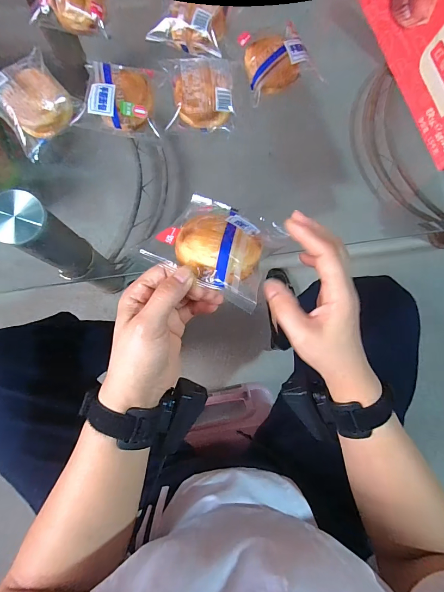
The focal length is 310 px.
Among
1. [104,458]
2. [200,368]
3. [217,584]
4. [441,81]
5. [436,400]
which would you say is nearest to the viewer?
[217,584]

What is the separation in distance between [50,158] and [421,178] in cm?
116.0

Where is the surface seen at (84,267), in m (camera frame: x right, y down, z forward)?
(-0.280, -0.058, 0.636)

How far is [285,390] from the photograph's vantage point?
0.33 metres

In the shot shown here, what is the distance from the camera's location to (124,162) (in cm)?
87.7

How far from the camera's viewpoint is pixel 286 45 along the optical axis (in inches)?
16.97

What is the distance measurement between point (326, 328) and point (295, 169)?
0.81 m

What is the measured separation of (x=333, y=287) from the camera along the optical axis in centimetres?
25.6

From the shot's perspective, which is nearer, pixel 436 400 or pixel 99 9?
pixel 99 9

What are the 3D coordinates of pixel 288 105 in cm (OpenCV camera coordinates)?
(18.6, -53.3, 87.3)

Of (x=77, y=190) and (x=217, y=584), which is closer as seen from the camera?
(x=217, y=584)

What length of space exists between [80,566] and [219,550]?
0.389ft

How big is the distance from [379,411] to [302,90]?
895 mm

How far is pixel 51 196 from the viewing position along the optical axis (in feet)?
2.96

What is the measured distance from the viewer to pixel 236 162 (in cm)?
95.3

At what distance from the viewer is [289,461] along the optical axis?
0.44 metres

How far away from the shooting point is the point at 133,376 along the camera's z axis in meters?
0.24

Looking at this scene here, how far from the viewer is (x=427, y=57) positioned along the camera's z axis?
437 millimetres

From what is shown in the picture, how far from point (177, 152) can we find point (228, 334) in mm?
553

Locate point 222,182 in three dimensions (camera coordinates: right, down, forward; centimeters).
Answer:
(0.3, -35.4, 97.5)

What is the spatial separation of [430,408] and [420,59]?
0.97m

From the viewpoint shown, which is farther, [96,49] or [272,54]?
[96,49]

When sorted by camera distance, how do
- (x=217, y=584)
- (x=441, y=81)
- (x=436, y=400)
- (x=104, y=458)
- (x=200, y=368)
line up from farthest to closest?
(x=436, y=400) > (x=200, y=368) > (x=441, y=81) > (x=104, y=458) > (x=217, y=584)
